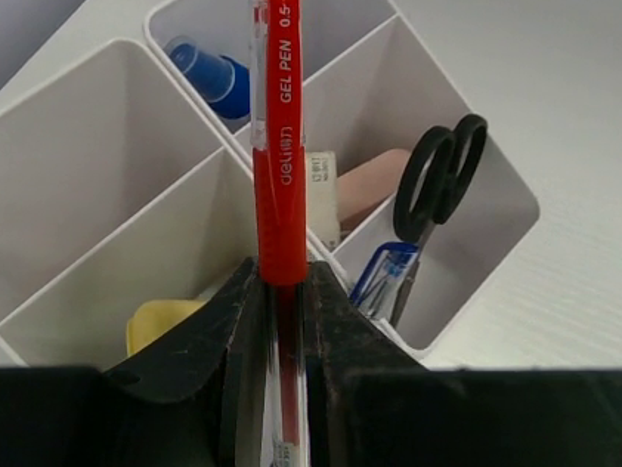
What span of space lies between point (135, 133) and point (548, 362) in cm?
22.4

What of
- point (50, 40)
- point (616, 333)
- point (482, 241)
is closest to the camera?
point (482, 241)

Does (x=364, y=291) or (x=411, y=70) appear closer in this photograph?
(x=364, y=291)

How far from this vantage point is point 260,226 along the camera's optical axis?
0.118 m

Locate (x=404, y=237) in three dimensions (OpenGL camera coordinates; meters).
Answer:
(0.037, -0.001, -0.231)

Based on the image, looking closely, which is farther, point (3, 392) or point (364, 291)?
point (364, 291)

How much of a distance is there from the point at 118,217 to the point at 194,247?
0.048 metres

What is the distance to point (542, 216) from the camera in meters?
0.326

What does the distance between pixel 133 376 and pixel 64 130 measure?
0.151 metres

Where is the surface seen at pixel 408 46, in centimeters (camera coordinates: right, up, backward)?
(4.1, 7.9, -24.0)

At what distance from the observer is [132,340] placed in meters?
0.178

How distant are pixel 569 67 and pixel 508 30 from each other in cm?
4.7

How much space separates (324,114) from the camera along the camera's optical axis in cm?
24.4

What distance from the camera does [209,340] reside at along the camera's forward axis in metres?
0.092

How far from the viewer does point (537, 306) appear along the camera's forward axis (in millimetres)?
302

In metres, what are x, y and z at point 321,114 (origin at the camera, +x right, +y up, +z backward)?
(0.004, 0.050, -0.242)

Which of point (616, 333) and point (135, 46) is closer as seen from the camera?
point (135, 46)

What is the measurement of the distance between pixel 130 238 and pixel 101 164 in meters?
0.051

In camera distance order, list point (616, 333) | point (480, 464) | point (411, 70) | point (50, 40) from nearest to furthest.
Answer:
1. point (480, 464)
2. point (411, 70)
3. point (616, 333)
4. point (50, 40)

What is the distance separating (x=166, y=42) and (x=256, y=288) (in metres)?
0.127

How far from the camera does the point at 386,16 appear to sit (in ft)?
0.780

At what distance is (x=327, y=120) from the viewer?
0.822 ft

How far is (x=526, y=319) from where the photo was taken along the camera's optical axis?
29.8cm
